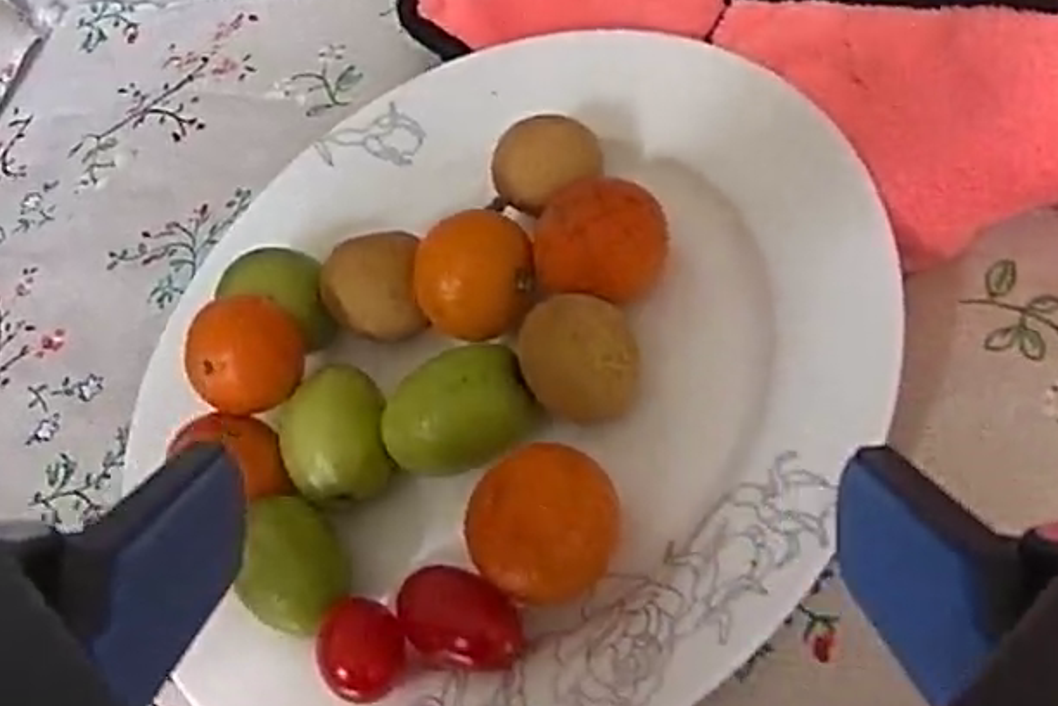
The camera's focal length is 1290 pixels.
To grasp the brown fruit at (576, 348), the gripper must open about 2.7 centimetres.
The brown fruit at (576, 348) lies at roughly 27.6 centimetres from the camera.
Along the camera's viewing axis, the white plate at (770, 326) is 28.0 centimetres out.
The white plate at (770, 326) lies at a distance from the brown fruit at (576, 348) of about 4.3 centimetres.
